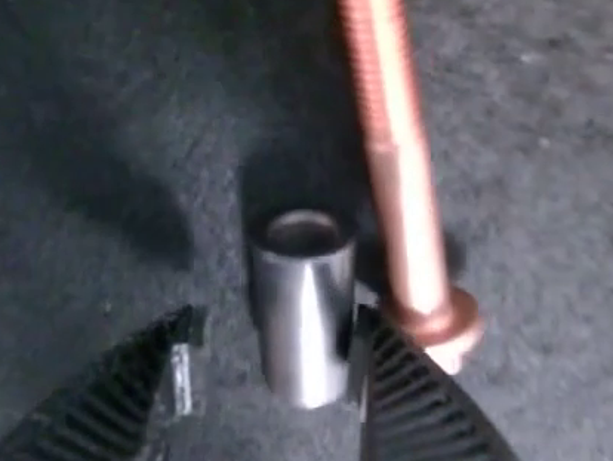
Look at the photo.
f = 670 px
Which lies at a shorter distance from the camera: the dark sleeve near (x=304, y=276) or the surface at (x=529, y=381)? The dark sleeve near (x=304, y=276)
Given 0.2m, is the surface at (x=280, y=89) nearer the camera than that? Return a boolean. True
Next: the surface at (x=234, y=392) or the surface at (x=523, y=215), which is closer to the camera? The surface at (x=523, y=215)
